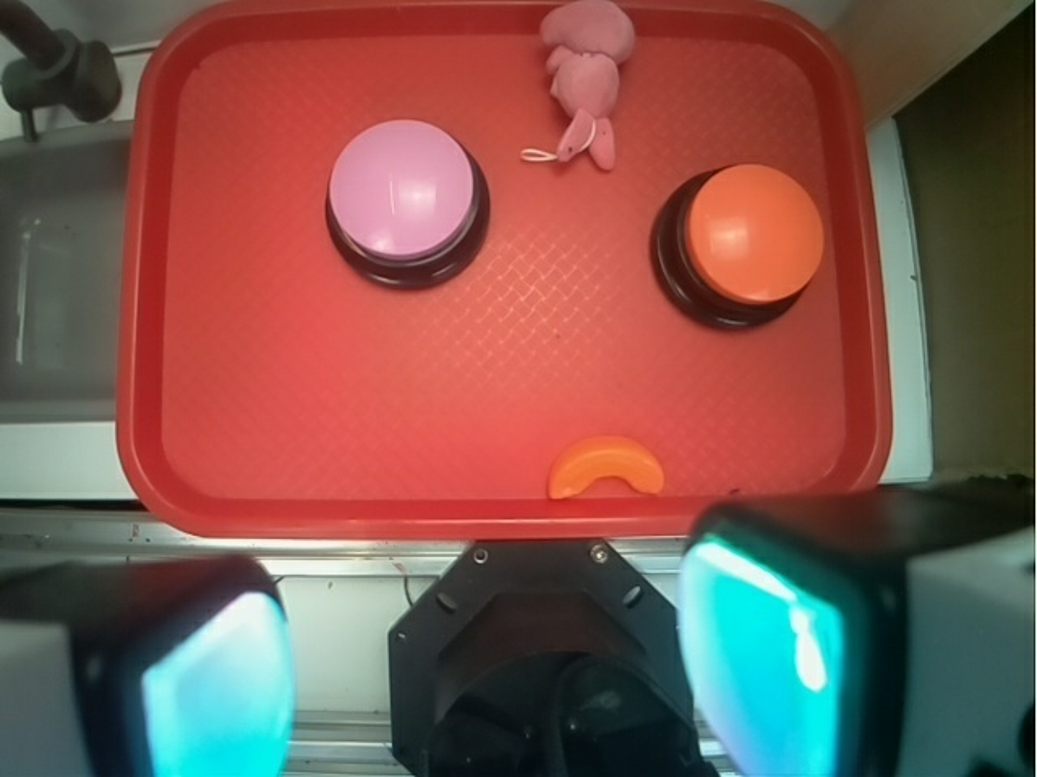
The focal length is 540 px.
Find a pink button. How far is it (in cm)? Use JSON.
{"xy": [405, 191], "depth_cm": 25.6}
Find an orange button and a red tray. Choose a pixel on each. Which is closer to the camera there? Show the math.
Orange button: at (749, 233), depth: about 25.6 cm
Red tray: at (486, 454), depth: about 28.3 cm
Compare the depths: 25.6 < 28.3
Closer to the camera: orange button
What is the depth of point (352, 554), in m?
0.28
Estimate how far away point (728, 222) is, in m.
0.26
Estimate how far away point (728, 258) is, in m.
0.26
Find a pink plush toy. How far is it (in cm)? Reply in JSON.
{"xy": [582, 73], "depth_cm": 26.4}
